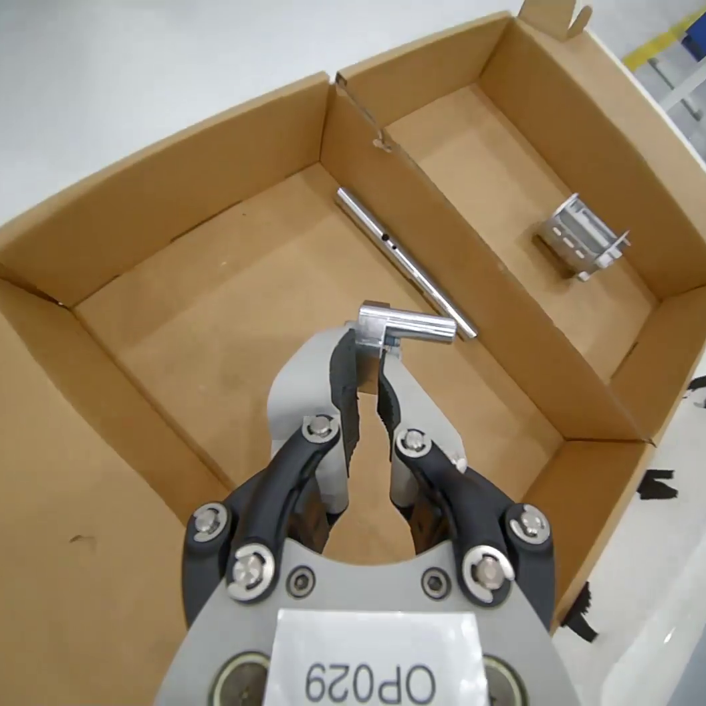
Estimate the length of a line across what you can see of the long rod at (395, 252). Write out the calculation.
Actual span ≈ 15.2 cm
Edges: (337, 190), (474, 338)
Span in pixels = √((474 − 337)² + (338 − 190)²) = 202 px
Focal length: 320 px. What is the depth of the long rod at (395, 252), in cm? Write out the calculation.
Depth = focal length × actual span / span in pixels = 320 × 15.2 / 202 = 24.1 cm
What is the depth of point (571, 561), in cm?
17.5
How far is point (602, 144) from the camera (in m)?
0.28
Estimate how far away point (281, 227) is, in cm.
23.1
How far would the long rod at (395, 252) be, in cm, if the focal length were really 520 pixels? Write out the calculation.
Depth = focal length × actual span / span in pixels = 520 × 15.2 / 202 = 39.1 cm
